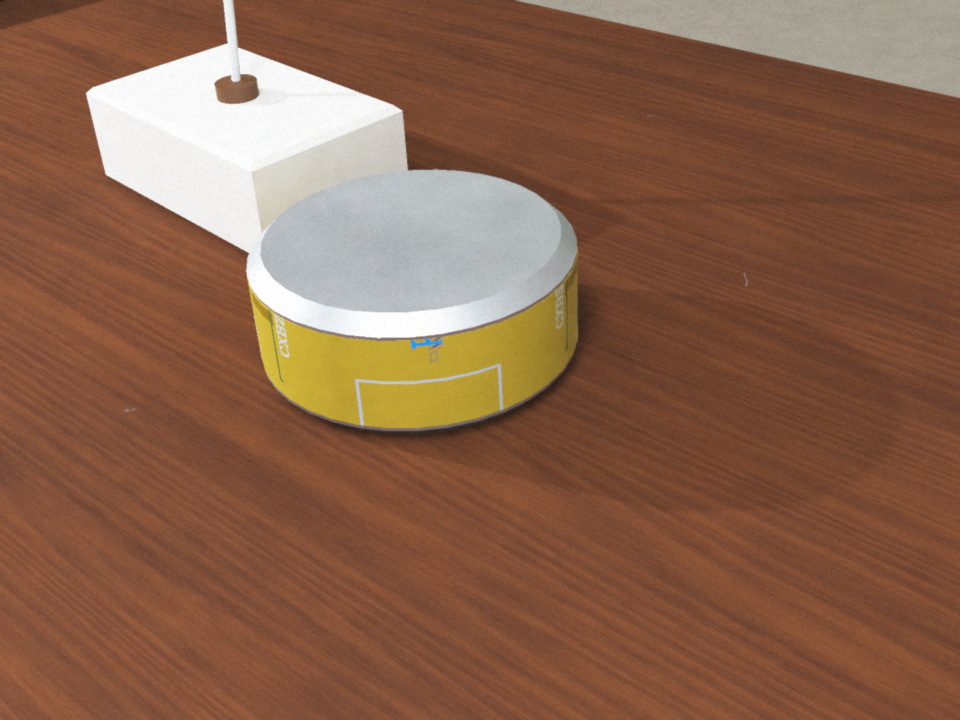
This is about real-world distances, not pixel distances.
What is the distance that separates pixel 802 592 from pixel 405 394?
100 mm

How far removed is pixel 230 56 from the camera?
1.288ft

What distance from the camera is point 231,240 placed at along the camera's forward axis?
0.380m

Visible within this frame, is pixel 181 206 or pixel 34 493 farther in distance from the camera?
pixel 181 206

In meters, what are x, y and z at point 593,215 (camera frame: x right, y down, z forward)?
(0.037, -0.047, 0.389)

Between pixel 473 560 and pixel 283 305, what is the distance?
78mm

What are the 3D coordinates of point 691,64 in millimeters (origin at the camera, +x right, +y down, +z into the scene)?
(87, -121, 495)

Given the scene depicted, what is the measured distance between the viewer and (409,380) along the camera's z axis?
283mm

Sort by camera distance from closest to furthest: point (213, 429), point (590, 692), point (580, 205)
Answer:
point (590, 692) → point (213, 429) → point (580, 205)

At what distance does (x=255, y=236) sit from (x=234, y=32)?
0.240 ft

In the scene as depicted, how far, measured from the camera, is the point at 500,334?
0.928 ft

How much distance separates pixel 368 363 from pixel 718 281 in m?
0.120

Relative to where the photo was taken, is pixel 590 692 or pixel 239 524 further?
pixel 239 524

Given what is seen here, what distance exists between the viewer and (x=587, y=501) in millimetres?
273

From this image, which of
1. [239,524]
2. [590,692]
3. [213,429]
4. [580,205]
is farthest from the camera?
[580,205]

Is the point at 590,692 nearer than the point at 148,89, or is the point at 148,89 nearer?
the point at 590,692

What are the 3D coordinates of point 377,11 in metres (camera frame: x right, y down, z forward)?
(-0.049, -0.165, 0.573)

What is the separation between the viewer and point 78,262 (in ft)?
1.244

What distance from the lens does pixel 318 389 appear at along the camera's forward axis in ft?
0.959

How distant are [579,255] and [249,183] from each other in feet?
0.331

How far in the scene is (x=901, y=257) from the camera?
35.7cm

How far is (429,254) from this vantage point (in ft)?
0.983

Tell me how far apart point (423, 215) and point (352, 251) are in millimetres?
25
